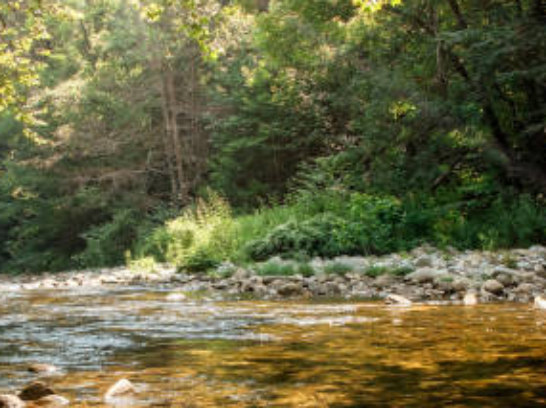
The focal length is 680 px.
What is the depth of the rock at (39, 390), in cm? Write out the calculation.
Opposite edges: (19, 396), (51, 385)
True span ≈ 25.4 cm
Apparent span = √((51 − 19)² + (396 − 385)²) = 34 px
Distance from the camera = focal length × true span ÷ apparent span = 680 × 25.4 ÷ 34 = 508.0 cm
